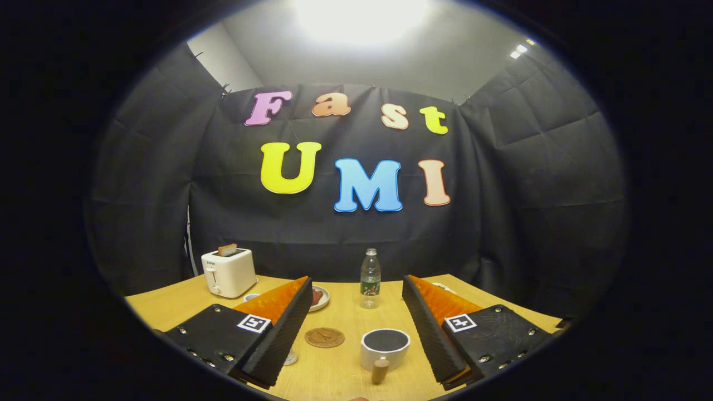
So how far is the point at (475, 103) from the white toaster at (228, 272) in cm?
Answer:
164.4
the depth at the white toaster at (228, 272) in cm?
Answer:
39.9
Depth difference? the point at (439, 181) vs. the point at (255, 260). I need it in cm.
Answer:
21.4
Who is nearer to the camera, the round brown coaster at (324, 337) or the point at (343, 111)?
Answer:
round brown coaster at (324, 337)
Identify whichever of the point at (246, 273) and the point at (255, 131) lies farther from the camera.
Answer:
point at (255, 131)
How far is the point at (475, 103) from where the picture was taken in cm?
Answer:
86.8
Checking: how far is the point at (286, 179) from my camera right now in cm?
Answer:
81.2
